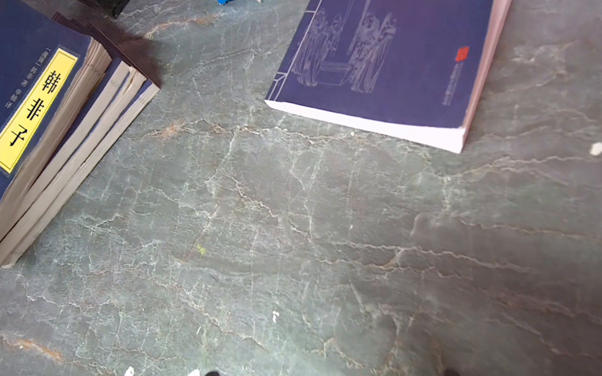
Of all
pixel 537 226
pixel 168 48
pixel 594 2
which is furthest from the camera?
pixel 168 48

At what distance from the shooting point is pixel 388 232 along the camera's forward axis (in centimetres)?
16.8

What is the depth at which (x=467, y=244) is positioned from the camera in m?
0.15

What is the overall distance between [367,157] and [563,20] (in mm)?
129

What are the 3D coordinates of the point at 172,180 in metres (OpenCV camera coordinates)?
(-0.094, -0.004, 0.242)

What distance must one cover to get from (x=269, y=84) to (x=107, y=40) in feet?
0.58

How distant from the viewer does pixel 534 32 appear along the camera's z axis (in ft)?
0.57

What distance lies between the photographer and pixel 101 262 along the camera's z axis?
241 millimetres

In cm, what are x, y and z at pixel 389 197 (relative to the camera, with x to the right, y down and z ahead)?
(5.1, 0.5, 17.5)

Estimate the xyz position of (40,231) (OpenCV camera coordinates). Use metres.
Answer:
(-0.211, 0.034, 0.274)

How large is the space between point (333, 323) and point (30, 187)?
0.804 feet

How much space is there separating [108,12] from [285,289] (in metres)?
0.33

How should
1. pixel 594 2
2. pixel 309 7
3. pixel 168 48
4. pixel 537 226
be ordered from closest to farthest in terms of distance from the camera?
1. pixel 537 226
2. pixel 594 2
3. pixel 309 7
4. pixel 168 48

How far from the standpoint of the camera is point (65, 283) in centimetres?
24.8

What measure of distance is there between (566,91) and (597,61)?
0.02 m

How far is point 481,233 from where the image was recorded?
0.489 ft

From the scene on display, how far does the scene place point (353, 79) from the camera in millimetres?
200

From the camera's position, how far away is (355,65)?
0.665 feet

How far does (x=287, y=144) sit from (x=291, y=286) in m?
0.09

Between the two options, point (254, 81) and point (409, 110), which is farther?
point (254, 81)

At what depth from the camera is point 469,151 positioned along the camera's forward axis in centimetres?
16.6

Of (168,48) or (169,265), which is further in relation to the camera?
(168,48)

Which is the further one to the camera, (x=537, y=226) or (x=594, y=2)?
(x=594, y=2)
